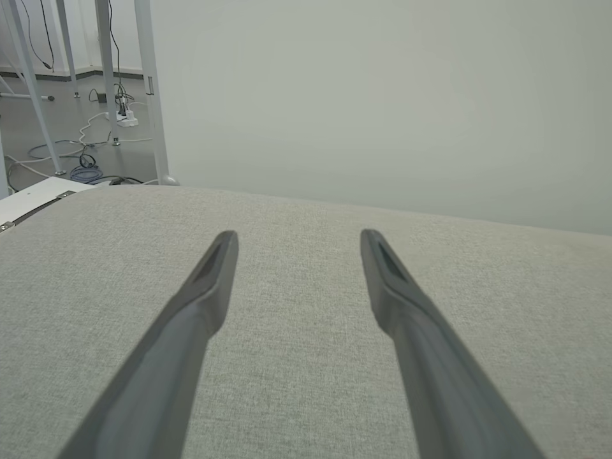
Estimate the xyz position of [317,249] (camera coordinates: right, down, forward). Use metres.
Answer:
(0.012, 0.020, 0.328)

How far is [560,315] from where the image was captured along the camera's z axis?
287 millimetres

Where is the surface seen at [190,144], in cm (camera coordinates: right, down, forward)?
(-24.8, -18.4, 64.4)

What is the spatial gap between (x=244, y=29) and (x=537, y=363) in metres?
0.591

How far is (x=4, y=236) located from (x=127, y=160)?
1.142 m

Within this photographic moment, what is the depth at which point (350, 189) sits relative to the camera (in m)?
0.672

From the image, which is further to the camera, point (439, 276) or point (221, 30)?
point (221, 30)

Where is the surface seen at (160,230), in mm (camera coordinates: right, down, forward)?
(-159, 1, 330)

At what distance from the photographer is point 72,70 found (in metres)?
2.234

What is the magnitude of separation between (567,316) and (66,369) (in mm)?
406

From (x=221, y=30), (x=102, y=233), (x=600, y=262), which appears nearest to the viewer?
(x=102, y=233)

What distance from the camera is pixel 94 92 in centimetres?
218.5

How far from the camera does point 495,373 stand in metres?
0.233

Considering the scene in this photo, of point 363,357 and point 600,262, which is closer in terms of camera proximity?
point 363,357

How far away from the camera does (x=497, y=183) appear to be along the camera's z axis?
25.15 inches

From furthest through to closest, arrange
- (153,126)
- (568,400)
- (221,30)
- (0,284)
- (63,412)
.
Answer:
1. (153,126)
2. (221,30)
3. (0,284)
4. (568,400)
5. (63,412)

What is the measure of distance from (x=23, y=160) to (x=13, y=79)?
1.693 metres

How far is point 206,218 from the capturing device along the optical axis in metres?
0.359

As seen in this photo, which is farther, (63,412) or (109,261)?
(109,261)

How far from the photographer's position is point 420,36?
50.0cm

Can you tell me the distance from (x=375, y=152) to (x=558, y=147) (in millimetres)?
335

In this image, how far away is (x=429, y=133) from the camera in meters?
0.591

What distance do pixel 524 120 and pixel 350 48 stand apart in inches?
13.30
